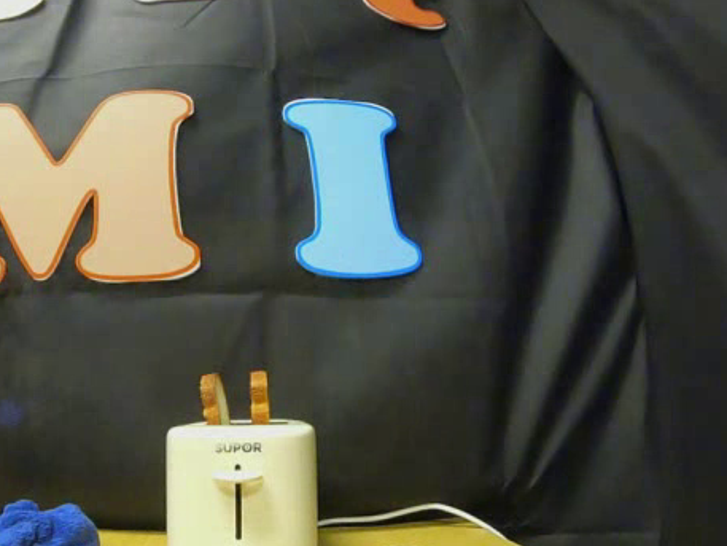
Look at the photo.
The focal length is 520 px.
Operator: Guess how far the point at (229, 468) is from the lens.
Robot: I'd say 14.5 inches.
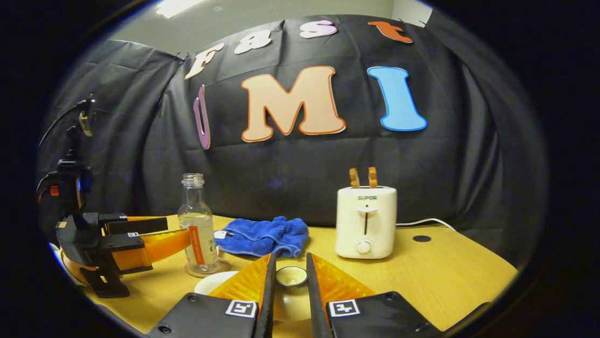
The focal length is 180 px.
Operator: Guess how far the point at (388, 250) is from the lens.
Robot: I'd say 11.8 inches.
